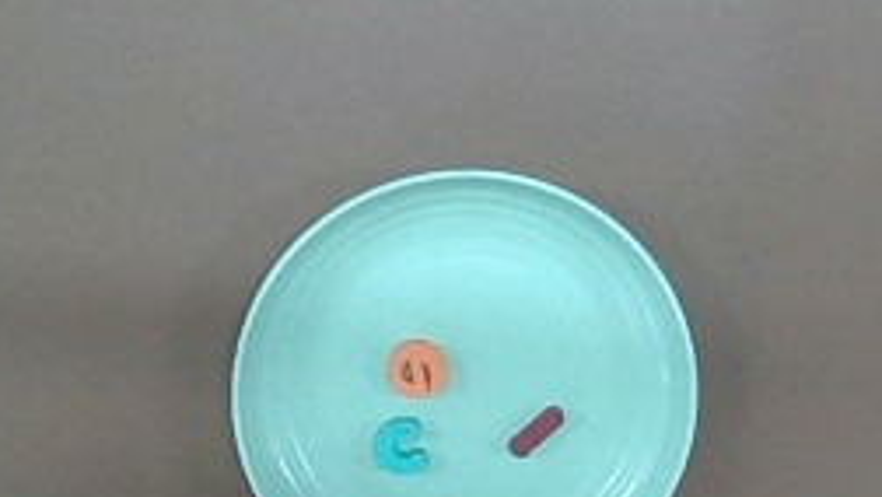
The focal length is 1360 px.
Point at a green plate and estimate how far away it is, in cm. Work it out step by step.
Pixel: (544, 299)
Edges: (232, 395), (694, 395)
Apparent size = 694 − 232 = 462 px
Actual size ≈ 19.6 cm
Depth = focal length × actual size / apparent size = 1360 × 19.6 / 462 = 57.7 cm
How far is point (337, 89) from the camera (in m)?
0.57
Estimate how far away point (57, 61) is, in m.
0.56
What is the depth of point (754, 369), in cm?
60.5
